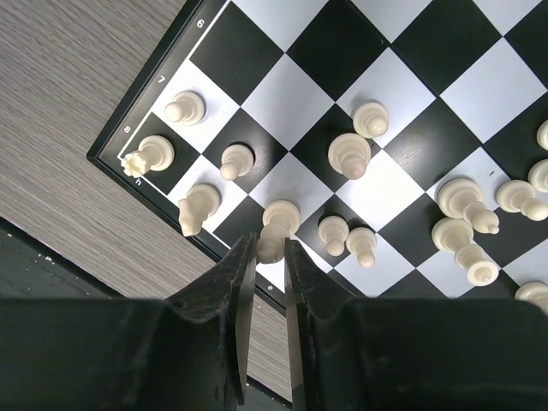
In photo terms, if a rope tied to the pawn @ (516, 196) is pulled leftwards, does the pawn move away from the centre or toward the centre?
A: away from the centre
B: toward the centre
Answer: B
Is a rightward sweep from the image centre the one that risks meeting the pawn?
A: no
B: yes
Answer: B
